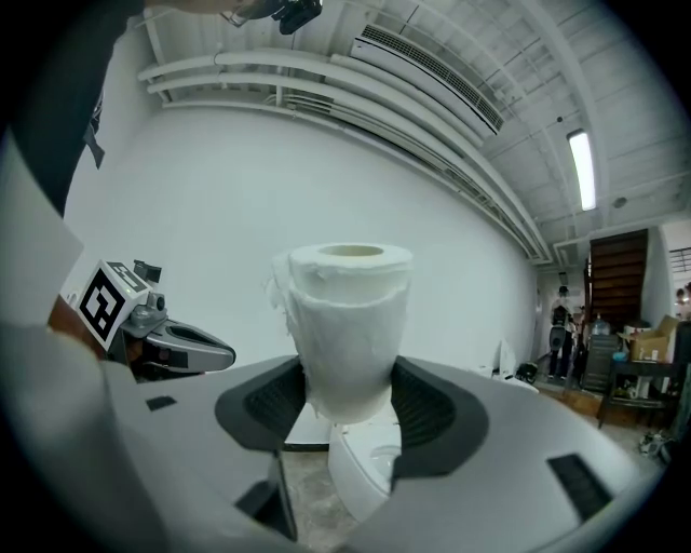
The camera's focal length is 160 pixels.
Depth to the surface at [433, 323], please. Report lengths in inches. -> approximately 51.1in
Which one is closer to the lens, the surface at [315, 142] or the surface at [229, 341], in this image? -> the surface at [229, 341]
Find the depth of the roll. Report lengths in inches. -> approximately 2.7in
